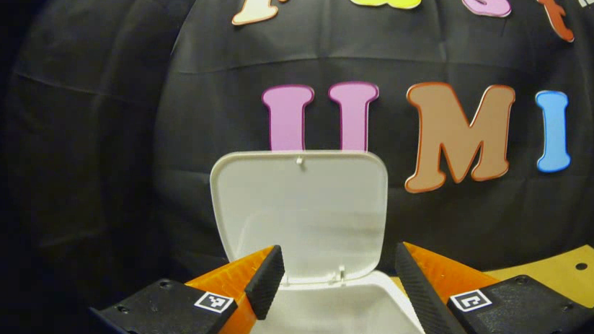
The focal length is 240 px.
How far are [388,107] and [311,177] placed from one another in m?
0.39

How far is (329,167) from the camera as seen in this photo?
0.23 meters

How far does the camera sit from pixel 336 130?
565 millimetres

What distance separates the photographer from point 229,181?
8.96 inches

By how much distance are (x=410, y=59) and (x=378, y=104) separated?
0.17 metres

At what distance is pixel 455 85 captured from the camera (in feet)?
1.42

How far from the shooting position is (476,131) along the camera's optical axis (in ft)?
1.43

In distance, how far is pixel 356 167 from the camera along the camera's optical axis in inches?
8.99

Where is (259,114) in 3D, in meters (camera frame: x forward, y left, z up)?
(0.623, 0.111, 0.164)

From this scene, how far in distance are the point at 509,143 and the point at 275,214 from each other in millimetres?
623

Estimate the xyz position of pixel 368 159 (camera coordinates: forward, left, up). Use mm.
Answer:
(226, -73, 8)

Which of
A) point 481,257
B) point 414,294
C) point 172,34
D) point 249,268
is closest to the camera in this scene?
point 414,294

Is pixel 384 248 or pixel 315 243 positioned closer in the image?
pixel 315 243

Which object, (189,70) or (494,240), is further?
(189,70)

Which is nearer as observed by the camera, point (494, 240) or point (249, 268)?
point (249, 268)

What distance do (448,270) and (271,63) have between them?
2.160 ft

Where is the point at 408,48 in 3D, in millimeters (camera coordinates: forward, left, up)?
(463, -279, 346)

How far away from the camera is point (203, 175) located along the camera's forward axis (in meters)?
0.69

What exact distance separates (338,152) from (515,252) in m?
0.78

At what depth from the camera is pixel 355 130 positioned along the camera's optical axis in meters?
0.55

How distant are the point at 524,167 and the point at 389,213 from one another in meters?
0.43

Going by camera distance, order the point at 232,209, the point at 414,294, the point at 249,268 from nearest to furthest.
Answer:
the point at 414,294 < the point at 249,268 < the point at 232,209

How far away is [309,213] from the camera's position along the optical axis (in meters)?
0.24
